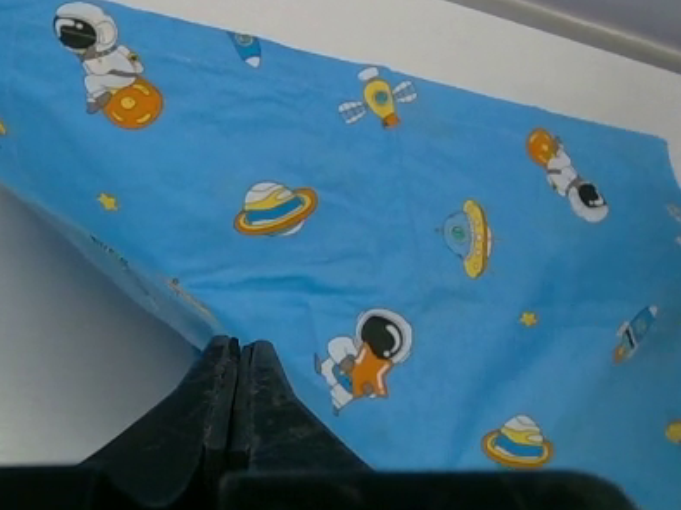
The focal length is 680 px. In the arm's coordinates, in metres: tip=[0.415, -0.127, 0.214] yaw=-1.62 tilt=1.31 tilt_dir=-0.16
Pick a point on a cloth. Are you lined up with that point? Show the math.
Cloth: pixel (479, 277)
Spot straight below the gripper: (97, 462)
Error right in the image ≈ 0.234 m
Error up in the image ≈ 0.130 m
Image right, in the arm's axes = (cos(yaw), sin(yaw)) = (cos(-1.62), sin(-1.62)) = (-0.049, -0.999)
Image up, in the arm's axes = (-sin(yaw), cos(yaw)) = (0.999, -0.049)
Move = error right * image right + error up * image up = 0.234 * (-0.049, -0.999) + 0.130 * (0.999, -0.049) = (0.118, -0.240) m
New position = tip + move = (0.415, -0.127) + (0.118, -0.240) = (0.533, -0.367) m
Length of the move = sqrt(0.118^2 + (-0.240)^2) = 0.267 m
Lined up (within 0.02 m)? 0.267 >= 0.02, so no
